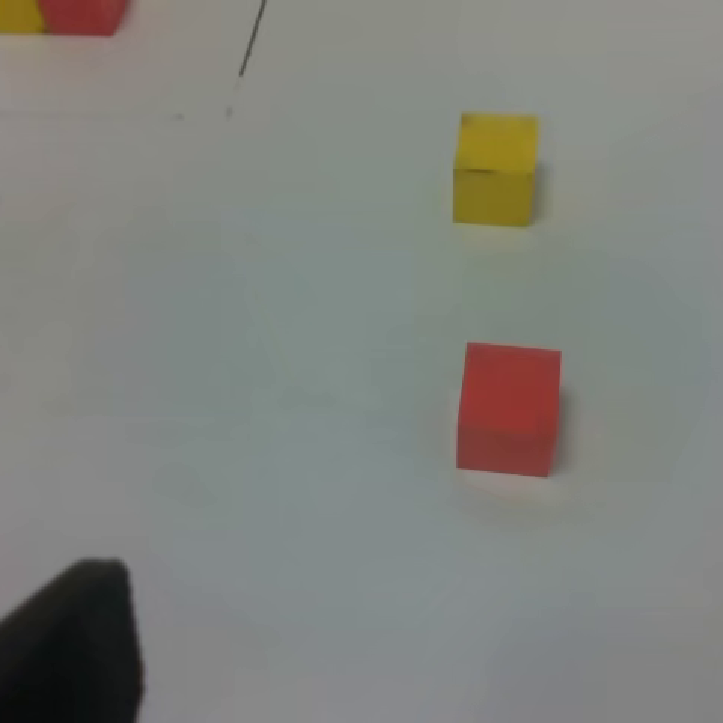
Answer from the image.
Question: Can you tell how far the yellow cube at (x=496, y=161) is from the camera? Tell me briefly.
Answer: 45.2 cm from the camera.

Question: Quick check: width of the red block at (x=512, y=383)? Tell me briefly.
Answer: Somewhere near 3.9 cm.

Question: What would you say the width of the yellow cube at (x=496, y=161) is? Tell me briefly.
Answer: That'd be about 3.9 cm.

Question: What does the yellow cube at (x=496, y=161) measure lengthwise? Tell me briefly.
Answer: Looks like 5.5 cm.

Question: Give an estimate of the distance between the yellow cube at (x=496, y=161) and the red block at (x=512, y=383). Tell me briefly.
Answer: roughly 13.1 cm

